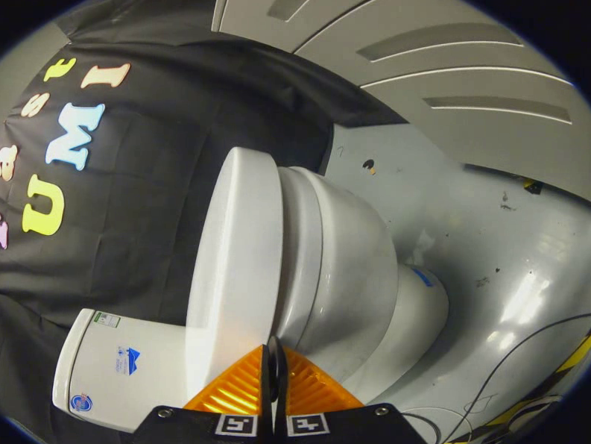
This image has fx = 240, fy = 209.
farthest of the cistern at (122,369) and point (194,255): point (194,255)
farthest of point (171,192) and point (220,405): point (171,192)
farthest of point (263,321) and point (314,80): point (314,80)
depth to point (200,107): 90.7 cm
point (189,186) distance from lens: 95.6 cm
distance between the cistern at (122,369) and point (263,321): 38.9 cm
